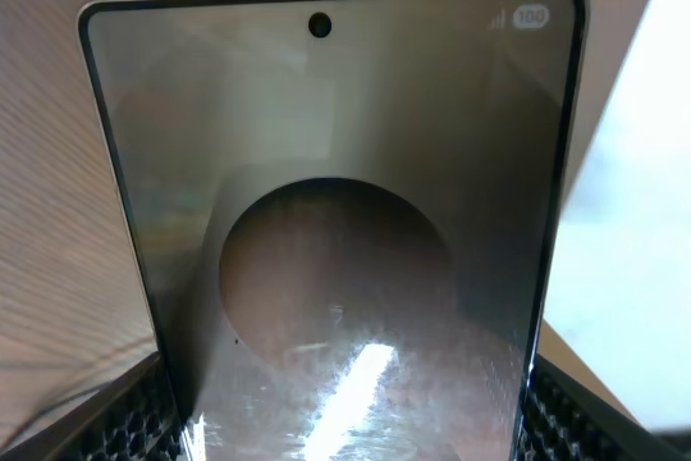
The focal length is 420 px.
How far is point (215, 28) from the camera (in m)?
0.067
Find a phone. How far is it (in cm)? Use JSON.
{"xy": [337, 132], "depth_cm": 7.3}
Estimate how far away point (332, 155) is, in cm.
7.4
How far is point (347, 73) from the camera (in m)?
0.069
